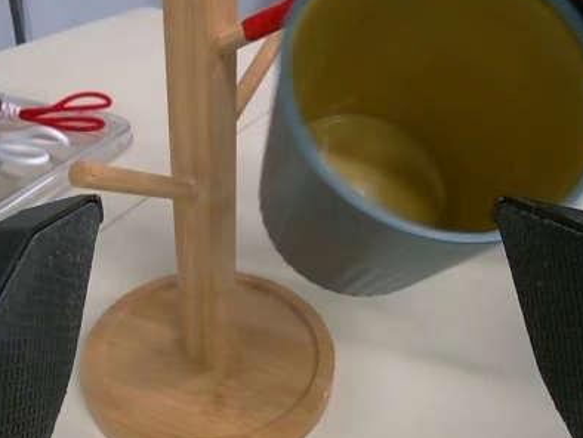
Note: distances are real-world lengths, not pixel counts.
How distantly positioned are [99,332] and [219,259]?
0.288 ft

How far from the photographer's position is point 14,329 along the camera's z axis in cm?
6.6

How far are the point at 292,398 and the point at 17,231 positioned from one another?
228 millimetres

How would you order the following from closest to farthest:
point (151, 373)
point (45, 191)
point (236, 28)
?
1. point (236, 28)
2. point (151, 373)
3. point (45, 191)

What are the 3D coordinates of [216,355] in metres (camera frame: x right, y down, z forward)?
(-0.037, 0.067, 0.290)

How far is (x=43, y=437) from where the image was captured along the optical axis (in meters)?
0.07

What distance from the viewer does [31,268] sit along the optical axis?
71 mm

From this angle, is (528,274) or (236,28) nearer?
(528,274)

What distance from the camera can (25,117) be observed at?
1.664 feet

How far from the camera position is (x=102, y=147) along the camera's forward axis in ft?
1.59

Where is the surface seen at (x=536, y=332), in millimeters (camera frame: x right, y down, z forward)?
(38, 17, 94)

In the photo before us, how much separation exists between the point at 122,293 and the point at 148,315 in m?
0.04

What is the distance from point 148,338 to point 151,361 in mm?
15

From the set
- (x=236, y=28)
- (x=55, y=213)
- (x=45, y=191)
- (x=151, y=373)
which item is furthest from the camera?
(x=45, y=191)

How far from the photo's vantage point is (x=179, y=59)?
0.21 metres

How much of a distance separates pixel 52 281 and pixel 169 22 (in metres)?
0.15

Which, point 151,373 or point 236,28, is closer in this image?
point 236,28

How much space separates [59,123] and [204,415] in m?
0.33

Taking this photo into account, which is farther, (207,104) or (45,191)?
(45,191)

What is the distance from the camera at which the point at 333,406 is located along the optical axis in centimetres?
28.9

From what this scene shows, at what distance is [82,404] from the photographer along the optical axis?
0.910 ft

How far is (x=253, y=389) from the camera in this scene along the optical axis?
28.2cm

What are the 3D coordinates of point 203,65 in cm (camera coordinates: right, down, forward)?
(-3.2, -5.6, 20.8)
